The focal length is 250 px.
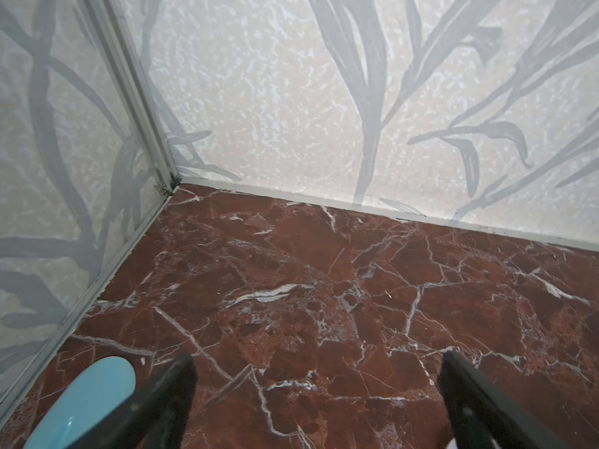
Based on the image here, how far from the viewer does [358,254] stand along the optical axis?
415 mm

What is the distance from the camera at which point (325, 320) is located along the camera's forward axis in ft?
1.124

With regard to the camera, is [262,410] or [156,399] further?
[262,410]

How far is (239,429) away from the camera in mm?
268

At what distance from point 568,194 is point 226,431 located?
635 millimetres

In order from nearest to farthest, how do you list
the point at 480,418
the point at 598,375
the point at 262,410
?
1. the point at 480,418
2. the point at 262,410
3. the point at 598,375

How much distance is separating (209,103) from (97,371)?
0.373 m

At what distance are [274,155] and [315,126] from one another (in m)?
0.096

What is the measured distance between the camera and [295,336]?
32.9 cm

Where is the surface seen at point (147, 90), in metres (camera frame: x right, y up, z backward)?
(-0.242, 0.202, -0.425)

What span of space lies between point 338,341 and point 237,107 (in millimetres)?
373

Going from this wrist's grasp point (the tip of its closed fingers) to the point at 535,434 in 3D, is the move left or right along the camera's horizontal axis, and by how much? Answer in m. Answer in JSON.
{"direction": "right", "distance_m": 0.048}

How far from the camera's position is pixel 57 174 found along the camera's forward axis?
34.9 centimetres

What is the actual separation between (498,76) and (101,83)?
0.564 meters

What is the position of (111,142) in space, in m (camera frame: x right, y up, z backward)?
(-0.292, 0.120, -0.417)

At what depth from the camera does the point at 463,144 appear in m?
0.398

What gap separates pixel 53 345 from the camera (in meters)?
0.359

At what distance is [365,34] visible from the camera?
32.7cm

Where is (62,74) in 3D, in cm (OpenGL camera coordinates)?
(-29.3, 17.5, -33.6)

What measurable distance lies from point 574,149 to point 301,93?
44.4 centimetres

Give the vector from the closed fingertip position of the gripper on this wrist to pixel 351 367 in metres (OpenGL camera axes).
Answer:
(0.059, -0.114, -0.213)

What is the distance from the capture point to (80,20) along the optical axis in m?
0.344

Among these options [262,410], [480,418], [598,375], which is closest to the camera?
[480,418]

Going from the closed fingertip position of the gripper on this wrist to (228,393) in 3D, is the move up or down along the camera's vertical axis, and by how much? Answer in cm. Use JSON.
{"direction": "down", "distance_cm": 12.6}

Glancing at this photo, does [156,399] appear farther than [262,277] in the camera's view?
No

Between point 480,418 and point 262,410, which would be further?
point 262,410

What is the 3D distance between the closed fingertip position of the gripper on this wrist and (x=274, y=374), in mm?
239
